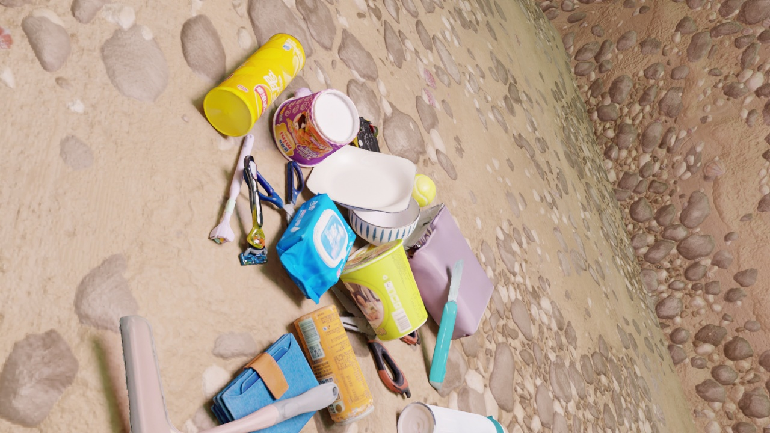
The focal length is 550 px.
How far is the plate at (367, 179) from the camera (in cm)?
89.1
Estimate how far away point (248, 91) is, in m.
0.773
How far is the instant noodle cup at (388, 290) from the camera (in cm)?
81.1
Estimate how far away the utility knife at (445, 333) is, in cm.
90.9
